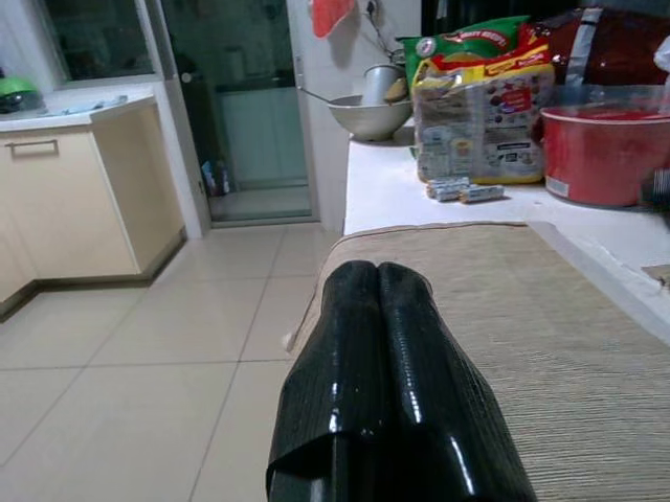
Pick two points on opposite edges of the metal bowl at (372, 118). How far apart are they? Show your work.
True size ≈ 12.4 cm
Endpoints: (333, 114), (405, 122)
Size in pixels = √((405 - 333)² + (122 - 114)²) = 72 px
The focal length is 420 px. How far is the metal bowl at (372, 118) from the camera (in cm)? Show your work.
Depth = focal length × true size / size in pixels = 420 × 12.4 / 72 = 72.3 cm
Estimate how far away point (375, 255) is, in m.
0.35
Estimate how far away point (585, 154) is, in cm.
39.6
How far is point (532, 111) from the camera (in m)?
0.45
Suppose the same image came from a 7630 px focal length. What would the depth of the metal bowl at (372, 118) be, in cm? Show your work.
Depth = focal length × true size / size in pixels = 7630 × 12.4 / 72 = 1314.1 cm
